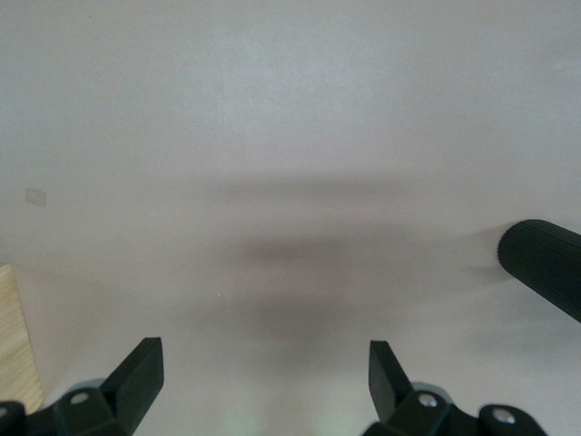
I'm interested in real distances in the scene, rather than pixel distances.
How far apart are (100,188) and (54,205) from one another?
0.075 meters

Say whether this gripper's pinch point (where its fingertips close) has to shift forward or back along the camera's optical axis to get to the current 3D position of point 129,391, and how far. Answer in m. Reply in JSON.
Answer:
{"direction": "back", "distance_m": 0.045}

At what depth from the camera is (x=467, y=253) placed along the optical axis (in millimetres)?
529

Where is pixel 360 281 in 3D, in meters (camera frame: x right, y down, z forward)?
(0.105, 0.095, 0.540)

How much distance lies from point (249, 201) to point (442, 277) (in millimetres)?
317

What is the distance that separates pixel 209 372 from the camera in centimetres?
58.3

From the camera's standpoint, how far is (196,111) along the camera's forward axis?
0.474 m

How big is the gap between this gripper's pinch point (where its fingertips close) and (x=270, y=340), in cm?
42.5

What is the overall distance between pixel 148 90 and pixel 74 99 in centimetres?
10.2

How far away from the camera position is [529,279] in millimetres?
459

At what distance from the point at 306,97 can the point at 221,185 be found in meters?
0.168

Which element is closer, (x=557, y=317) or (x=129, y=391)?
(x=129, y=391)

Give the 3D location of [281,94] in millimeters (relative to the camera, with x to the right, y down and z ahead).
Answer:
(-14, -167, 468)

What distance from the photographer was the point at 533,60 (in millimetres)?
458

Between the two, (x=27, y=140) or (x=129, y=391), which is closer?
(x=129, y=391)

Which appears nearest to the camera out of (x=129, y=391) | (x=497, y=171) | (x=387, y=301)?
(x=129, y=391)

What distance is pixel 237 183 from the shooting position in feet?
1.640

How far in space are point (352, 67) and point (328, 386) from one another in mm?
499

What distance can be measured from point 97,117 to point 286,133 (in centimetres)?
25.8

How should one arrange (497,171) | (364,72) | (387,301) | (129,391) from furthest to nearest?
(387,301) > (497,171) > (364,72) > (129,391)

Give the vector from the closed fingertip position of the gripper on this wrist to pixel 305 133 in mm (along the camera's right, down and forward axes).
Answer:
(28, -177, 318)

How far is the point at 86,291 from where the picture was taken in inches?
21.39

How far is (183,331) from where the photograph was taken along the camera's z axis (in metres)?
0.562

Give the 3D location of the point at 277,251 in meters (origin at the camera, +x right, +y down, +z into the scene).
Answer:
(-0.023, 0.047, 0.526)

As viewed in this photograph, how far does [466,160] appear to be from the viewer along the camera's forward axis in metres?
0.492

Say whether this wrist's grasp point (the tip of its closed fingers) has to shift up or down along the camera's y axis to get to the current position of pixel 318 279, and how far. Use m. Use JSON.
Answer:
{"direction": "down", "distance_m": 0.032}

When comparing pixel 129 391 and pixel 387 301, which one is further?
pixel 387 301
